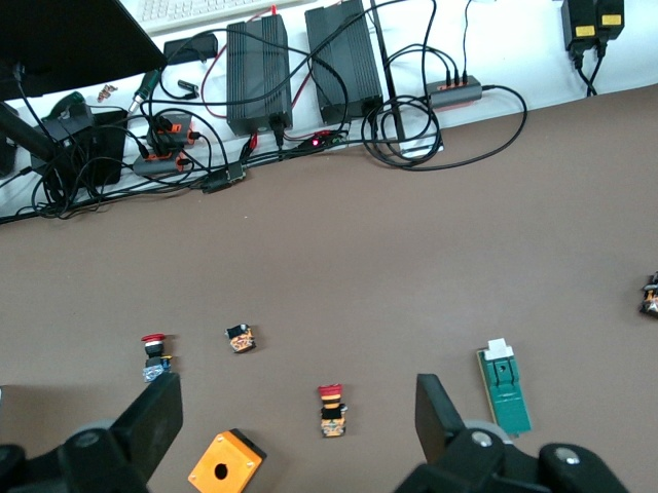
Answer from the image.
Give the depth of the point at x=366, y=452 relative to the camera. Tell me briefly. 0.609 m, roughly.
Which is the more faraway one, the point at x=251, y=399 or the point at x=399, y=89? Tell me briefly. The point at x=399, y=89 is deeper.
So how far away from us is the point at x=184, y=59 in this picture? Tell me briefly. Close to 0.891 m.
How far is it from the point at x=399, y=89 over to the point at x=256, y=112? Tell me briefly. I get 0.283 m.
